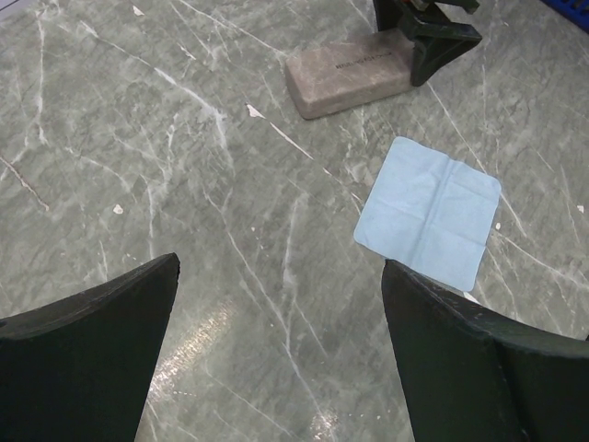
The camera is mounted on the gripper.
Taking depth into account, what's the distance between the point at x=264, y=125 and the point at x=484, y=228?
26.4 cm
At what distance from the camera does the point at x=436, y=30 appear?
30.4 cm
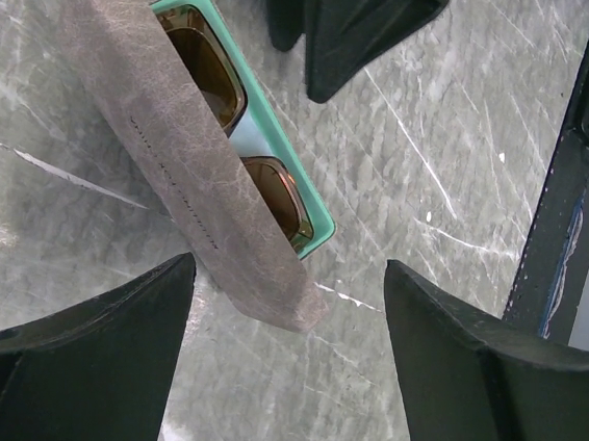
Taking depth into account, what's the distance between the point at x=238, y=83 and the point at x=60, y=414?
17.2 cm
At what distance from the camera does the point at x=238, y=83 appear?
20.8 cm
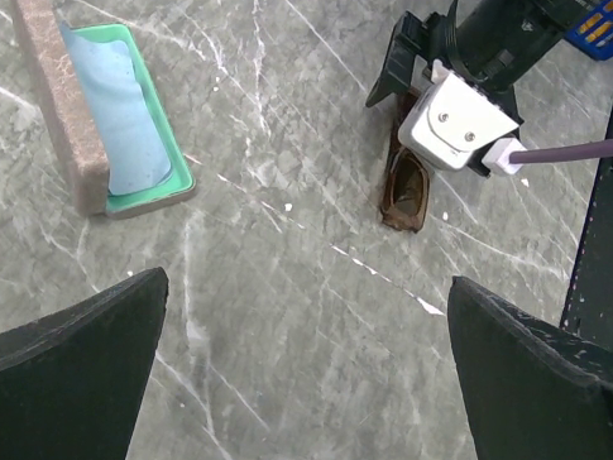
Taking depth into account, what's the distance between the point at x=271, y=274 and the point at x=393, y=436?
14.5 cm
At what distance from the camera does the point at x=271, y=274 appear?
37.1 cm
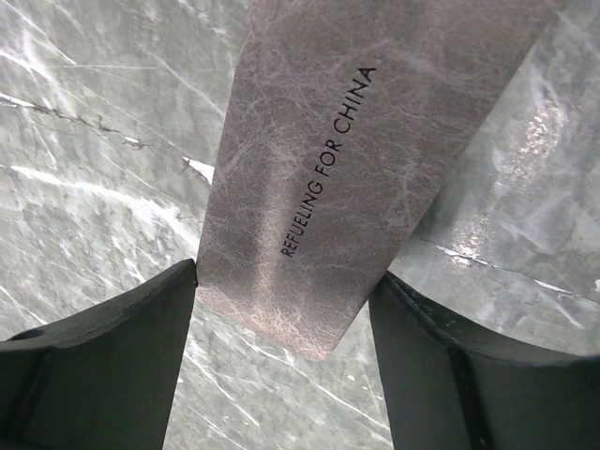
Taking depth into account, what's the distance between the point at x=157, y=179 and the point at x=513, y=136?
14.8 cm
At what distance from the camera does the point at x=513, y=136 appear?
12.0 cm
